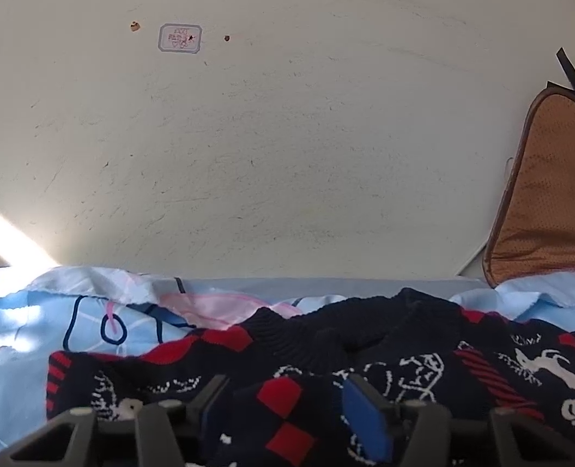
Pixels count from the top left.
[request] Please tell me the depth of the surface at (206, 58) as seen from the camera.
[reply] 0.310 m or so.
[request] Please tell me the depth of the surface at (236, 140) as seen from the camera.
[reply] 0.339 m or so.
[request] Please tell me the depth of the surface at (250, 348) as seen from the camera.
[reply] 0.226 m or so.
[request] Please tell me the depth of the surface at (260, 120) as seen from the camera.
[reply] 0.339 m or so.
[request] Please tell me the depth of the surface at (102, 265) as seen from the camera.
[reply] 0.344 m or so.
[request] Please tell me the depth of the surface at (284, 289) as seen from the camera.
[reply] 0.364 m or so.
